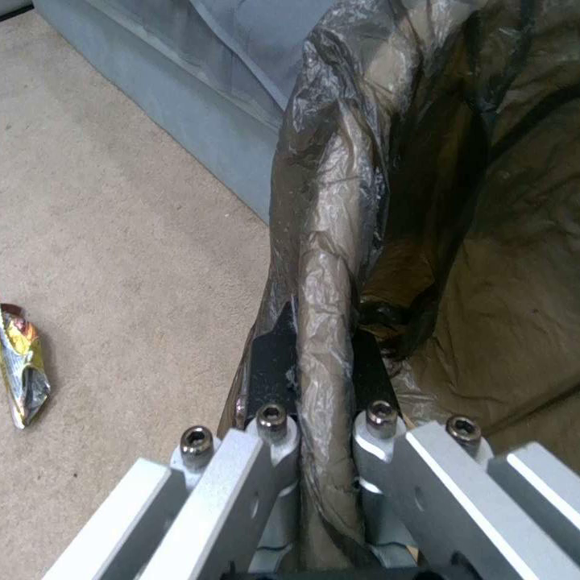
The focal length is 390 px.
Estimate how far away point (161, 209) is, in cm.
77.8
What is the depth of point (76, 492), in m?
0.499
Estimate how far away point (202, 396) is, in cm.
56.6
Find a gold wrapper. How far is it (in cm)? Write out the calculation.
Location: (17, 339)
Opposite edges: (9, 304), (33, 416)
Size in pixels = √((33 - 9)² + (416 - 304)²) = 115 px
Physical size ≈ 18.2 cm
Distance from the camera = focal length × physical size / size in pixels = 390 × 18.2 / 115 = 61.7 cm
